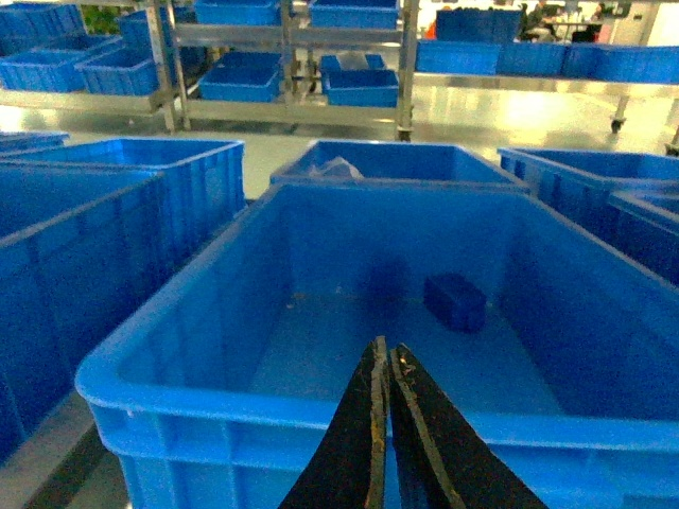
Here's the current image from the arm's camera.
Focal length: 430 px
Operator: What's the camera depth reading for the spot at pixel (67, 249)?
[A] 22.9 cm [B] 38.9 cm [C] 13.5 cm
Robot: B
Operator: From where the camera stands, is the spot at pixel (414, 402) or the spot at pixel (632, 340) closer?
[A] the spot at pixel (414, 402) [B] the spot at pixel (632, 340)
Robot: A
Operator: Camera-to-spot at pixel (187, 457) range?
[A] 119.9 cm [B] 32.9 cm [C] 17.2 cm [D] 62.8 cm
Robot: C
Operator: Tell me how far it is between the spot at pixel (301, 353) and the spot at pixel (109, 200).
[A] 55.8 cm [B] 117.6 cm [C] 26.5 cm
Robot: C
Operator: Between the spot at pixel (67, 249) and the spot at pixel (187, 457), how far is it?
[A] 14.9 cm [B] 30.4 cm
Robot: B
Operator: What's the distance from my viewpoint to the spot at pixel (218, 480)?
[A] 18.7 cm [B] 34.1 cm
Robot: A
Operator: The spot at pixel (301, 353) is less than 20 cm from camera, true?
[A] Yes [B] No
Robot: B
